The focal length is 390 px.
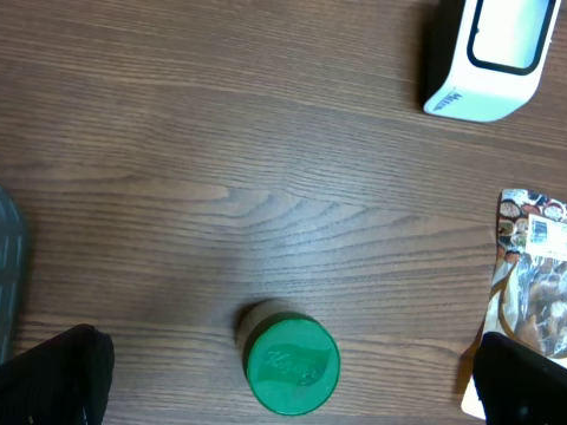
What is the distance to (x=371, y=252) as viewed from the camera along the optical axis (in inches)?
14.40

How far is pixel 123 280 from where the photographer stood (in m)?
0.32

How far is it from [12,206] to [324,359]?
253 millimetres

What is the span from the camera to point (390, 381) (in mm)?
360

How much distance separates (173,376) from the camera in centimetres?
32.4

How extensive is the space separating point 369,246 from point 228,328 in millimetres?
150

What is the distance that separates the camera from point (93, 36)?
332 mm

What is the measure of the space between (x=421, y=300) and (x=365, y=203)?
11.0 cm

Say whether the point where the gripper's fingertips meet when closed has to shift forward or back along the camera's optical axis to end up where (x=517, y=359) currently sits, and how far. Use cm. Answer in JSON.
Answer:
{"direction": "back", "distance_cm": 1.7}

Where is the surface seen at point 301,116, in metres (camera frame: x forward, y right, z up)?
(0.363, 0.017, 0.091)

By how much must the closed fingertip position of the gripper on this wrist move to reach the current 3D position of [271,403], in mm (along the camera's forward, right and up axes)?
(159, -9, -93)

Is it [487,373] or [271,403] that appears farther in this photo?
[271,403]

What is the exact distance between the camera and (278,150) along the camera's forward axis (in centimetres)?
35.6

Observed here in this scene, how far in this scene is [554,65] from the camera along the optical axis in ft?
1.39

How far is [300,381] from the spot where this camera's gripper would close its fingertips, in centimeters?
18.3

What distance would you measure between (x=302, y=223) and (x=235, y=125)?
0.356 feet

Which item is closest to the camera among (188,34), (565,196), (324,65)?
(188,34)

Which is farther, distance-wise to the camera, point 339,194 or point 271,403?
point 339,194

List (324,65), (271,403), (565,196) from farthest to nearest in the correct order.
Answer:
(565,196)
(324,65)
(271,403)

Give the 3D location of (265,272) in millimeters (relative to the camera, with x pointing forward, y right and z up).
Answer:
(345, -16, -54)

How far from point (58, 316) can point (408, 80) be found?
386 mm

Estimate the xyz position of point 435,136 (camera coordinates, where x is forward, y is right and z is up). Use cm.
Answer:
(38.9, 15.5, 7.8)

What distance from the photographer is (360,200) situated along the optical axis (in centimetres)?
36.8

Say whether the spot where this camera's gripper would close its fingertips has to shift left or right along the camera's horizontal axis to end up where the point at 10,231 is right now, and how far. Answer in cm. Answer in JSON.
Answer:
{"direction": "left", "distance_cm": 18.7}

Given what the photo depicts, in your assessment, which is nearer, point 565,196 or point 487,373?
point 487,373

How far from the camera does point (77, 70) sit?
0.33 meters

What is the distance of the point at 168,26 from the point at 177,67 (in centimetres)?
3.9
